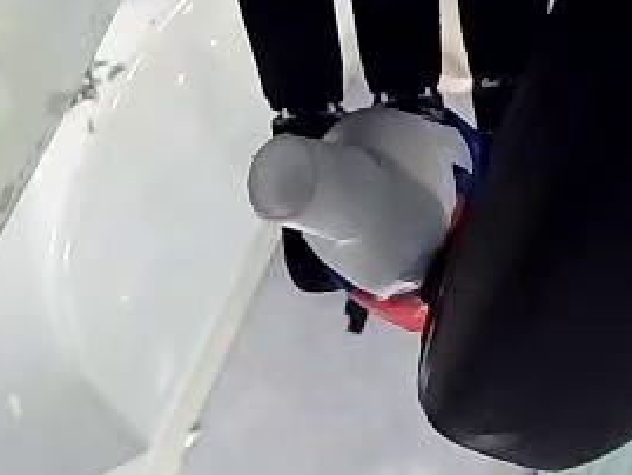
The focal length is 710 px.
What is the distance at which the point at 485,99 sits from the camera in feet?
0.364

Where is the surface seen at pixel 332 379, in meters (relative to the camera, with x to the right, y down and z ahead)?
(0.017, 0.133, 0.674)

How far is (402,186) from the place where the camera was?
3.94 inches

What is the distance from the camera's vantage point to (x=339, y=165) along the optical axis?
0.099m

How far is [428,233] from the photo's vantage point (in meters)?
0.100

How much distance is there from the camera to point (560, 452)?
0.069 m

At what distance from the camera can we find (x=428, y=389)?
0.081 metres

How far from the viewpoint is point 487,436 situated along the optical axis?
0.074m

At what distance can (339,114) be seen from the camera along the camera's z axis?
0.429 ft

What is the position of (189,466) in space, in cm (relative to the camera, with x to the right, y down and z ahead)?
(-10.9, 20.6, 68.0)

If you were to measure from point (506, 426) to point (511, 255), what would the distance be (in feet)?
0.075

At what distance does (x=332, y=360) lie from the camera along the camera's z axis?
67.7 cm

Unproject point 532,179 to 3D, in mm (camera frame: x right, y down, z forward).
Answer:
(16, -4, 51)
